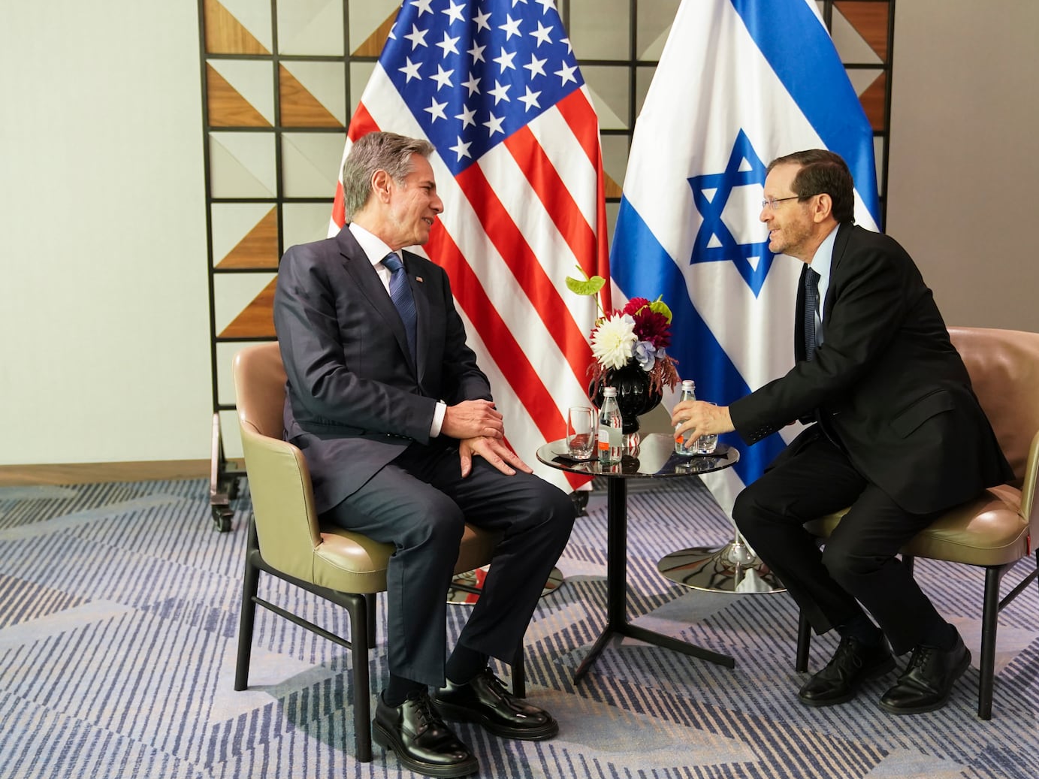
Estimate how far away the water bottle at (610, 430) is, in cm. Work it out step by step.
Opposite edges: (610, 386), (610, 465)
Real size: about 22.3 cm
Size in the image = 465 - 386 = 79 px
Focal length: about 1050 px
Depth = focal length * real size / size in the image = 1050 * 22.3 / 79 = 296.4 cm
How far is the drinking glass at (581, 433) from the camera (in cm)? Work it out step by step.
Opposite edges: (583, 406), (580, 461)
Real size: about 15.4 cm
Size in the image = sqrt((583 - 580)^2 + (461 - 406)^2) = 55 px
Depth = focal length * real size / size in the image = 1050 * 15.4 / 55 = 294.0 cm
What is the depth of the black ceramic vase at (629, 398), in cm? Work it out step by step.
Opposite edges: (591, 384), (639, 429)
Real size: about 19.2 cm
Size in the image = sqrt((639 - 591)^2 + (429 - 384)^2) = 66 px
Depth = focal length * real size / size in the image = 1050 * 19.2 / 66 = 305.5 cm
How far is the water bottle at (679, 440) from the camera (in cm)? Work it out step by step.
Opposite edges: (687, 380), (684, 455)
Real size: about 21.9 cm
Size in the image = sqrt((687 - 684)^2 + (455 - 380)^2) = 75 px
Depth = focal length * real size / size in the image = 1050 * 21.9 / 75 = 306.6 cm
